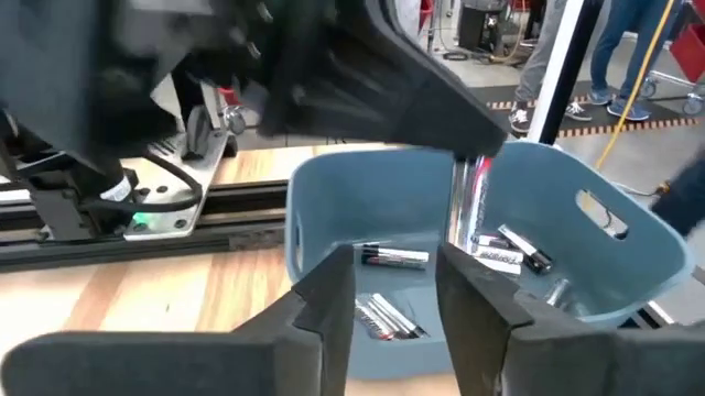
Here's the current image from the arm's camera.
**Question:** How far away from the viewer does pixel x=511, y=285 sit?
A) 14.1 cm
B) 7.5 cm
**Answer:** B

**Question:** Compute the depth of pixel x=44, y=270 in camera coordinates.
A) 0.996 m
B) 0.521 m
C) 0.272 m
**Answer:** C

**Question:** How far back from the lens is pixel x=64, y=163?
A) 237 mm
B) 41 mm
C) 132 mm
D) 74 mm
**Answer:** A

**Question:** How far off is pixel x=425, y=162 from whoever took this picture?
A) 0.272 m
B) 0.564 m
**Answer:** A

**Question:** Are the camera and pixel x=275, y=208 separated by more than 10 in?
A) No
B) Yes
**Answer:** B

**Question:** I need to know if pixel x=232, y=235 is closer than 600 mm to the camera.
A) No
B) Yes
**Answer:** B

